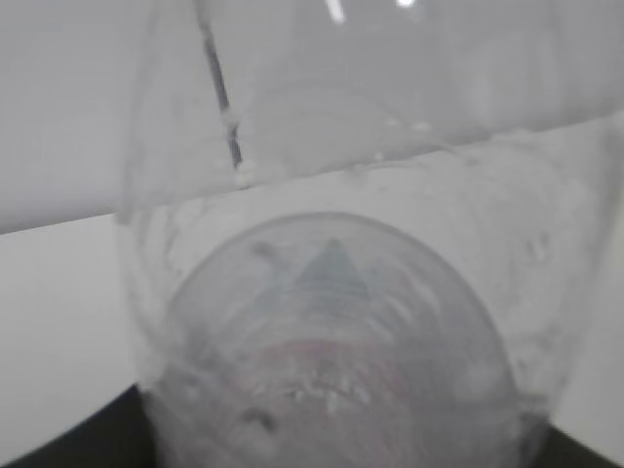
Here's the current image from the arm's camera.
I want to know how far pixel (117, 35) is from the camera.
The depth is 0.340 metres.
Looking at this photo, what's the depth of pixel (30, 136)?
0.370 metres, roughly.
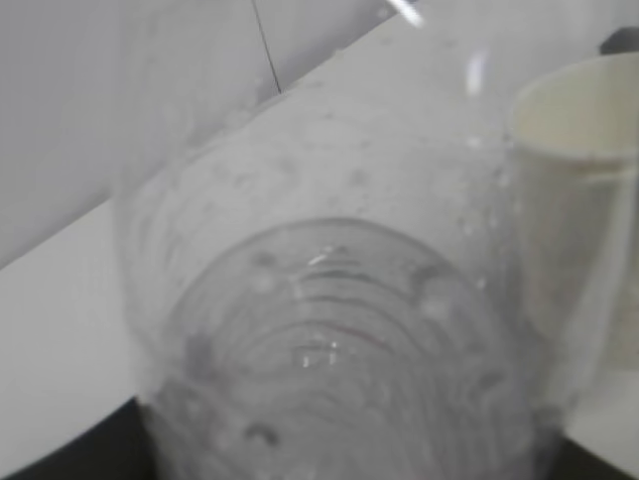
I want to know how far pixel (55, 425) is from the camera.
The depth is 0.256 metres.
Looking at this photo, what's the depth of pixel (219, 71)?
0.463 metres, roughly.
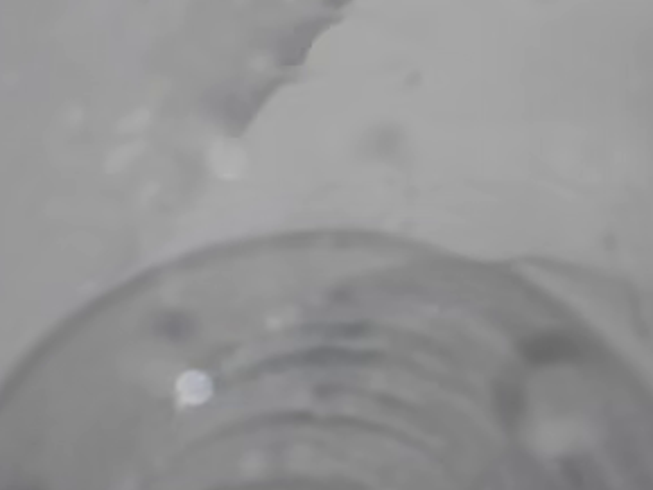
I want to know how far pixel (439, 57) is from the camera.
The depth is 0.411 metres.
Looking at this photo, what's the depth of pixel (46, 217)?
0.419 metres, roughly.
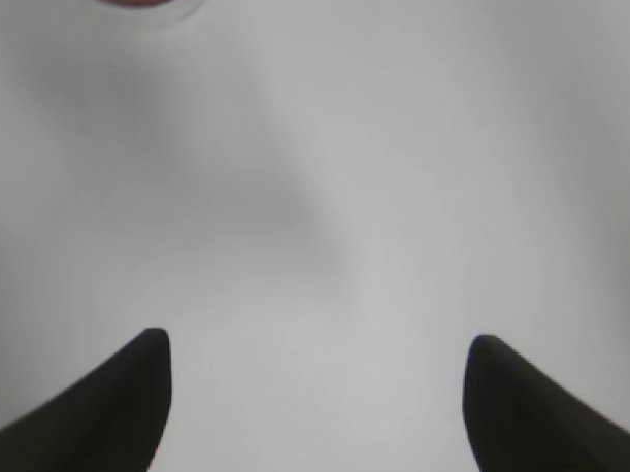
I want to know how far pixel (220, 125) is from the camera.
The depth is 0.240 metres.
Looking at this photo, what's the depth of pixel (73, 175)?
0.234 metres, roughly.
